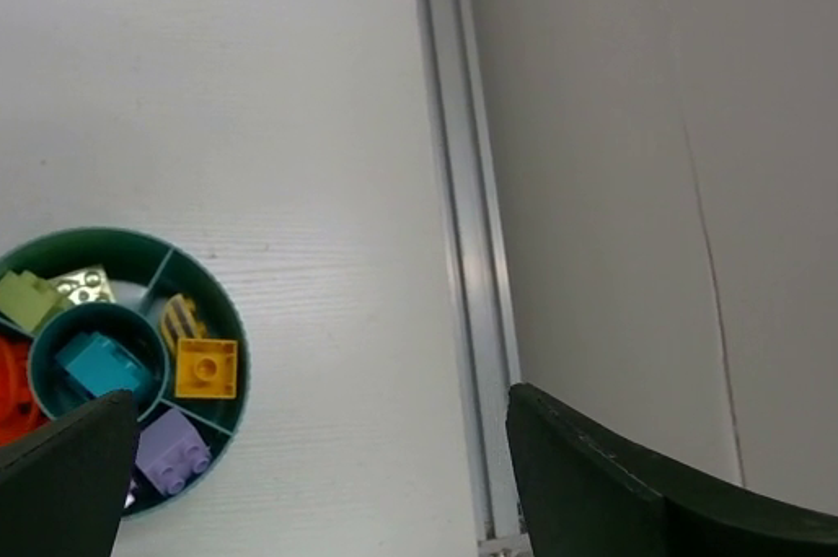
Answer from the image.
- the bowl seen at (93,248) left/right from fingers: 131 millimeters to the left
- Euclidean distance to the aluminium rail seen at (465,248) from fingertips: 397 millimeters
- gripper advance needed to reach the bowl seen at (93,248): 174 millimeters
